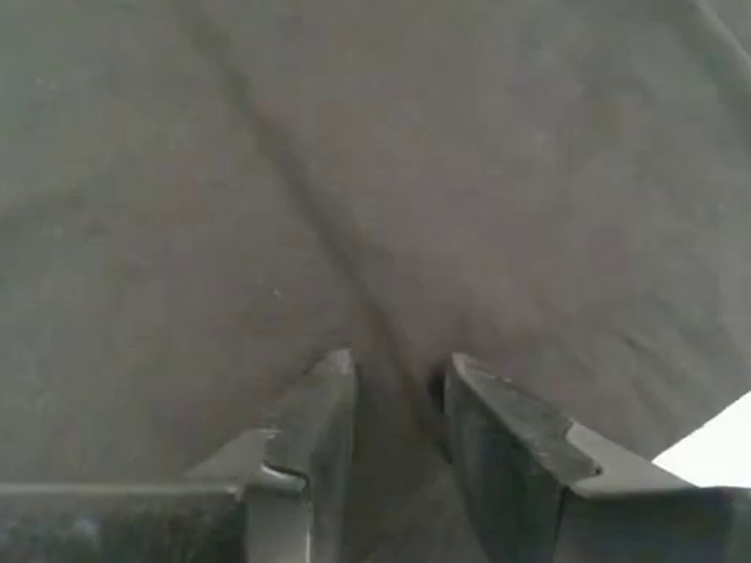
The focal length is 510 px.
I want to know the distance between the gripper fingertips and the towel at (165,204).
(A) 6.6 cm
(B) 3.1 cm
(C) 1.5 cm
A
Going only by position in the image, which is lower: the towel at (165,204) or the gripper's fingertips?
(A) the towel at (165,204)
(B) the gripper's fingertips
B
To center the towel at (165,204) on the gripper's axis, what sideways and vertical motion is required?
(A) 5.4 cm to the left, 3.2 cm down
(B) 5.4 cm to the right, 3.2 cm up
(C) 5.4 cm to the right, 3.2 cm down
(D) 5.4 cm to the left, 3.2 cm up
D
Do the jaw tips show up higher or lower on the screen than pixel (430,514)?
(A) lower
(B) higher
B
